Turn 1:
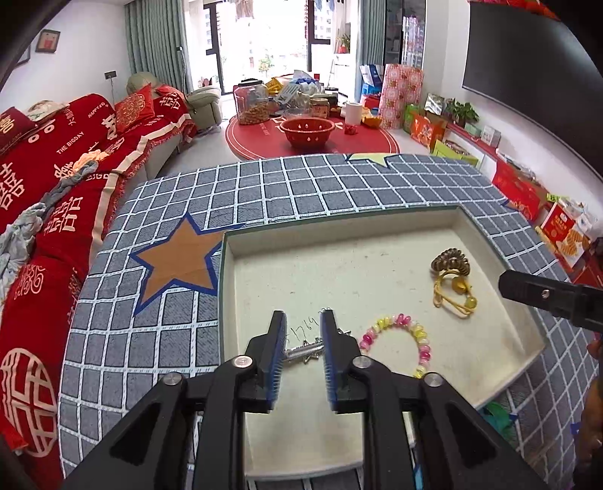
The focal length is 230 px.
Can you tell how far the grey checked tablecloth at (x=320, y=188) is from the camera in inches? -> 12.9
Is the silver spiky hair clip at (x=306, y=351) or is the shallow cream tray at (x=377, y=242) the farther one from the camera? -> shallow cream tray
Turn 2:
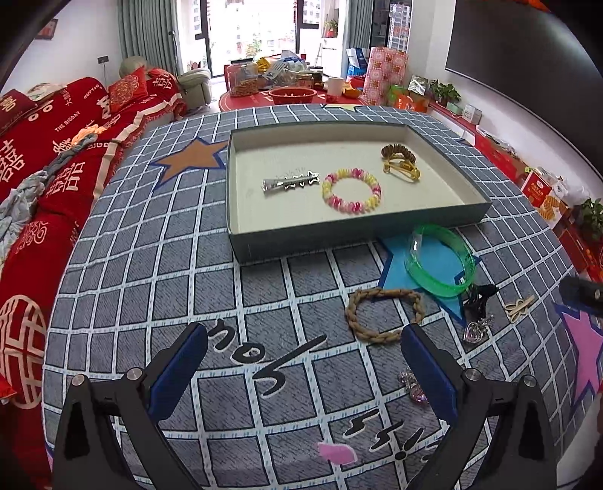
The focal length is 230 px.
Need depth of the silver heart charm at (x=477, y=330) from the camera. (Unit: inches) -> 5.8
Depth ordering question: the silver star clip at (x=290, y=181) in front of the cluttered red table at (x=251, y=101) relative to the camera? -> yes
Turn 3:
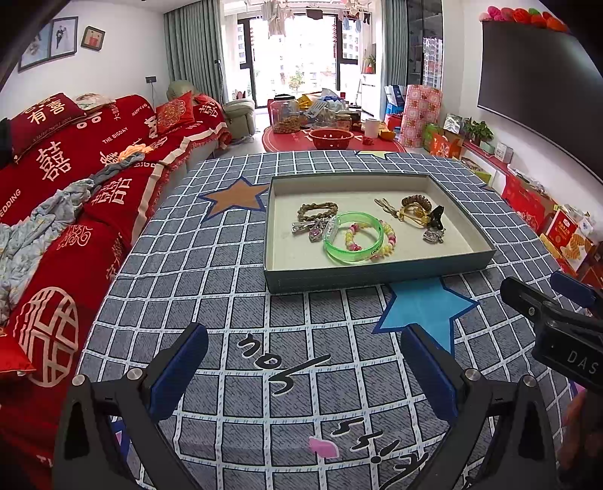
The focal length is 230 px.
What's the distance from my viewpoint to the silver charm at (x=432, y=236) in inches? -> 11.3
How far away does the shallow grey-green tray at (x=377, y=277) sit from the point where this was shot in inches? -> 9.2
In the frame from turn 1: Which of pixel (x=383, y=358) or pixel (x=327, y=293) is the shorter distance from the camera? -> pixel (x=383, y=358)
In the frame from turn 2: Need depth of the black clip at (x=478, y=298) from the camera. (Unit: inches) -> 6.0
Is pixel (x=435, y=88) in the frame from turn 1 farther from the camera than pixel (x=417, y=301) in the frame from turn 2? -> yes
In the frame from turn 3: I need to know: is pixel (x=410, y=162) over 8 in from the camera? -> yes
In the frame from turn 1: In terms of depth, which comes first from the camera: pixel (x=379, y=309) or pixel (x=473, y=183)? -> pixel (x=379, y=309)
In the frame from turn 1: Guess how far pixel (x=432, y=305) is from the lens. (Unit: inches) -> 7.7
